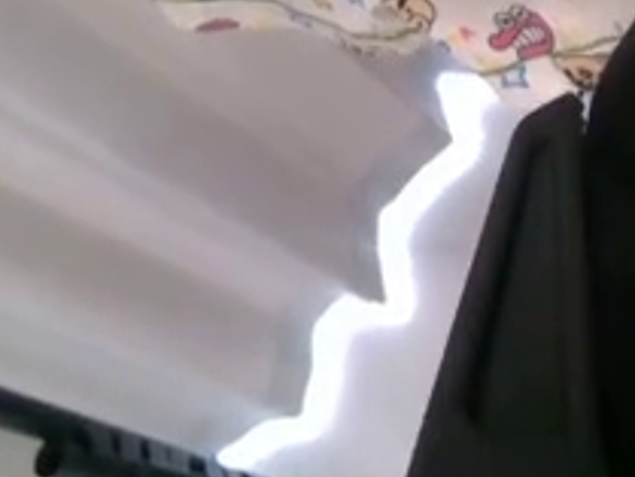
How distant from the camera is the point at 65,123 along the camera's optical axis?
3.730ft

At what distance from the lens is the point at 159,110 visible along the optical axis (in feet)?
3.94

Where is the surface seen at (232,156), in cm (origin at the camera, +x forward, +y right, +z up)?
(128.8, -10.1, 10.6)

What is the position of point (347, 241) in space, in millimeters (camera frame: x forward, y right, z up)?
(1469, 50, -3)

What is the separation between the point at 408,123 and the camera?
4.816ft

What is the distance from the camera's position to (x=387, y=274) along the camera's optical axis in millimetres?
1465

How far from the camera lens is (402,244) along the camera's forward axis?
1472 mm

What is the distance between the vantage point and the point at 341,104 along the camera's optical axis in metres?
1.38

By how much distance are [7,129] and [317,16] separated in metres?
0.49

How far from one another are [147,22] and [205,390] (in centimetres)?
51.2

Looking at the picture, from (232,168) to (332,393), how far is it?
0.37 meters

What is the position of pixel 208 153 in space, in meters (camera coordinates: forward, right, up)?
(1.263, -0.128, 0.107)

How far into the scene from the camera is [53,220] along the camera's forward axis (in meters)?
1.18

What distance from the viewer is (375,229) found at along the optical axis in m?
1.49

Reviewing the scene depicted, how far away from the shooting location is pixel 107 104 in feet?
3.80
